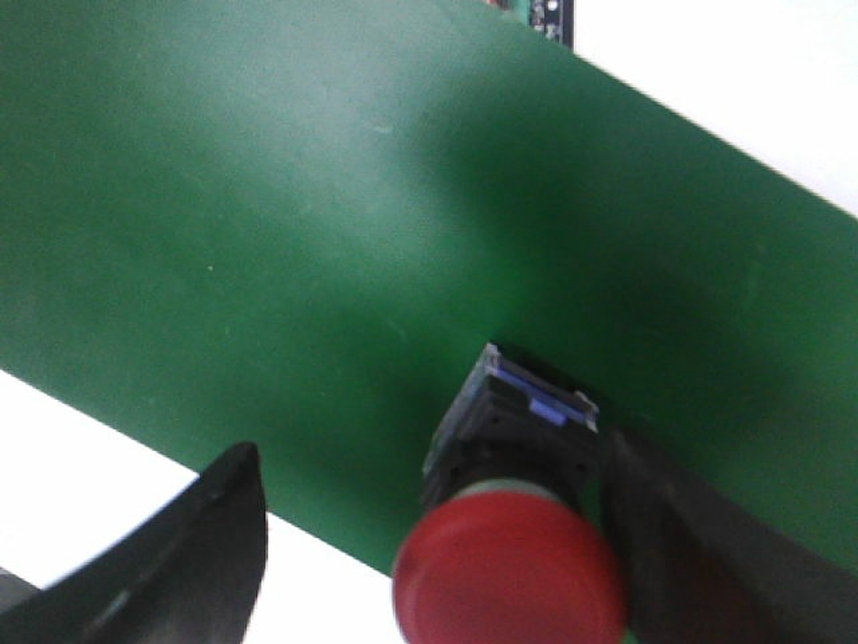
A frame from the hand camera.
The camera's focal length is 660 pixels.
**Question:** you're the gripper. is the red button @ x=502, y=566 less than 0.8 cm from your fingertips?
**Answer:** no

